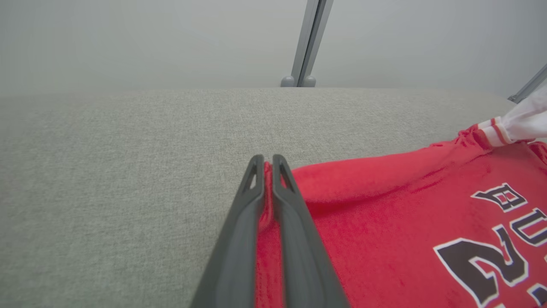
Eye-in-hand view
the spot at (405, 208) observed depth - 17.2 cm.
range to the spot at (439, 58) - 65.9 cm.
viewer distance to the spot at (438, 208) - 17.7 cm.
